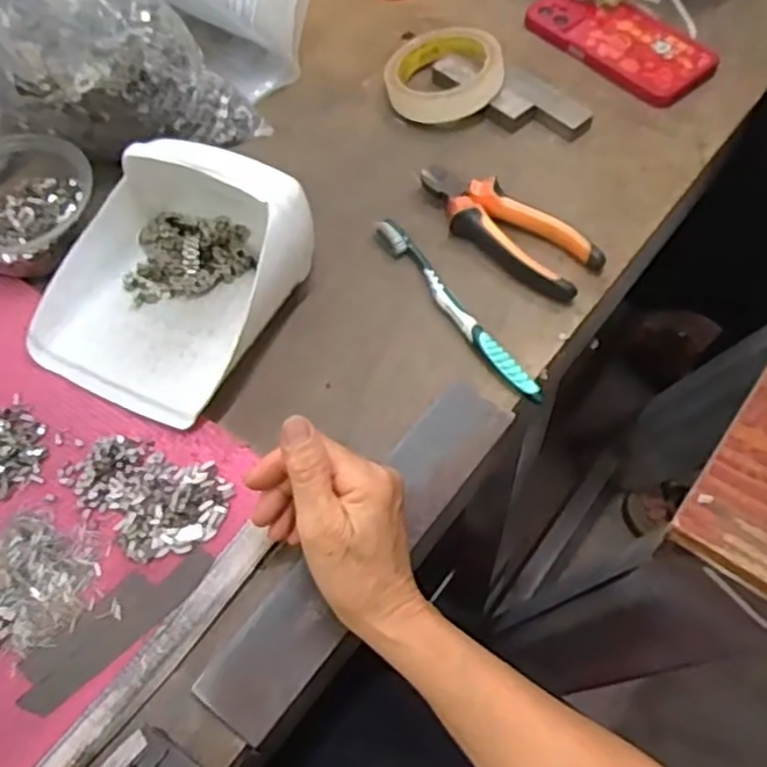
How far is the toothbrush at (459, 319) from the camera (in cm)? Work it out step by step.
Opposite edges: (378, 223), (538, 402)
Physical size across the view ≈ 16.9 cm
Size in pixels = sqrt((538 - 378)^2 + (402 - 223)^2) = 240 px
Focal length ≈ 760 px
Depth = focal length * physical size / size in pixels = 760 * 16.9 / 240 = 53.5 cm
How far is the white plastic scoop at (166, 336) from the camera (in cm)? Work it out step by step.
Opposite edges: (250, 157), (107, 400)
Physical size across the view ≈ 19.1 cm
Size in pixels = sqrt((250 - 107)^2 + (400 - 157)^2) = 282 px
Depth = focal length * physical size / size in pixels = 760 * 19.1 / 282 = 51.5 cm
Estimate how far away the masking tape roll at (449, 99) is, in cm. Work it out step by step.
Opposite edges: (383, 76), (504, 76)
Physical size across the view ≈ 10.2 cm
Size in pixels = 504 - 383 = 121 px
Depth = focal length * physical size / size in pixels = 760 * 10.2 / 121 = 64.1 cm
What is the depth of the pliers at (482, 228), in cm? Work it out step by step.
Opposite edges: (428, 167), (596, 273)
Physical size across the view ≈ 14.8 cm
Size in pixels = sqrt((596 - 428)^2 + (273 - 167)^2) = 199 px
Depth = focal length * physical size / size in pixels = 760 * 14.8 / 199 = 56.5 cm
